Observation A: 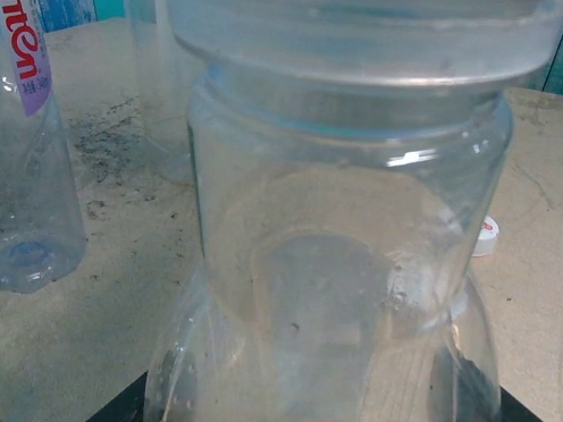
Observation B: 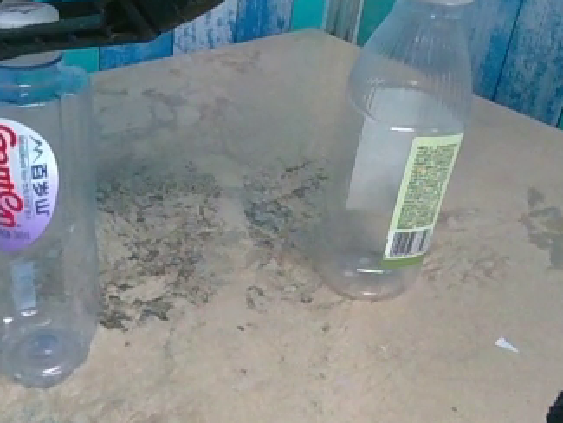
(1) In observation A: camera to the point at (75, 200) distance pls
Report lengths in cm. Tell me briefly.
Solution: 21.8 centimeters from the camera.
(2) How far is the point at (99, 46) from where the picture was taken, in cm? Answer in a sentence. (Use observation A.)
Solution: The camera is 56.9 centimeters from the point at (99, 46).
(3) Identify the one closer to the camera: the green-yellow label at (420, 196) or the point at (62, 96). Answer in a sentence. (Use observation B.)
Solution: I'd say the point at (62, 96).
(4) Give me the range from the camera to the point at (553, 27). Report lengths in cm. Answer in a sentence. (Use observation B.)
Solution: I'd estimate 74.1 centimeters.
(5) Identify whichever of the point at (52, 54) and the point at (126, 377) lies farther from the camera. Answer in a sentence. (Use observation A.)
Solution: That's the point at (52, 54).
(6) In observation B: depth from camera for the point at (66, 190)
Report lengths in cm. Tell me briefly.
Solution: Somewhere near 27.0 centimeters.
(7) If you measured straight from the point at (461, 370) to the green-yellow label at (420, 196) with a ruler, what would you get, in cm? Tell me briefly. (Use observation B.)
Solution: approx 9.9 centimeters
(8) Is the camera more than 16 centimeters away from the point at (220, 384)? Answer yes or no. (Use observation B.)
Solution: yes
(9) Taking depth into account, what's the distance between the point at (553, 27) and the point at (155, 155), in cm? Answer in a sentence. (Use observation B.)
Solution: That's roughly 46.4 centimeters.
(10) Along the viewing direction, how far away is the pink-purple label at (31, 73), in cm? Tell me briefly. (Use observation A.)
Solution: Somewhere near 17.0 centimeters.
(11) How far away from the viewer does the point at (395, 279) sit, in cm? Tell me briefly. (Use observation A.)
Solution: About 21.8 centimeters from the camera.
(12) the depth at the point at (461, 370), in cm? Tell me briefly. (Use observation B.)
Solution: Approximately 38.8 centimeters.
